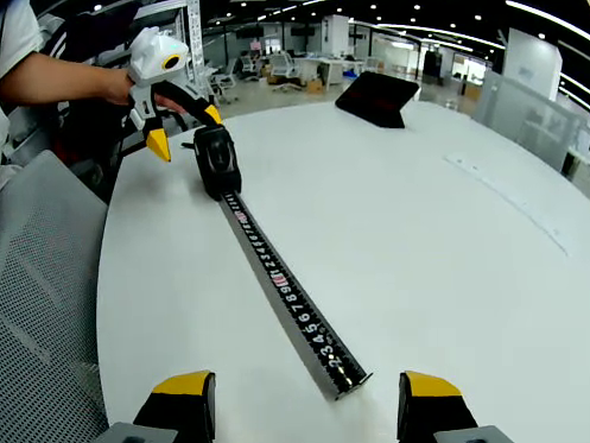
<question>What distance is the case at x=216, y=160 from the camera at?</question>
<answer>approx. 11.3 inches</answer>
<question>Range to the blade at x=286, y=297?</question>
<answer>approx. 7.3 inches</answer>
<question>Where along the depth axis is the surface at x=255, y=187, counting from the camera?</question>
<answer>approx. 12.6 inches</answer>
<question>How do the surface at x=414, y=236 and the surface at x=289, y=94 compare, which is closer to the camera?</question>
<answer>the surface at x=414, y=236</answer>
<question>I need to know if the surface at x=290, y=100 is closer than 53 inches to the camera. (yes/no)</question>
<answer>no</answer>
<question>For this photo, is the surface at x=223, y=322 or the surface at x=285, y=269 closer to the camera?</question>
<answer>the surface at x=223, y=322</answer>
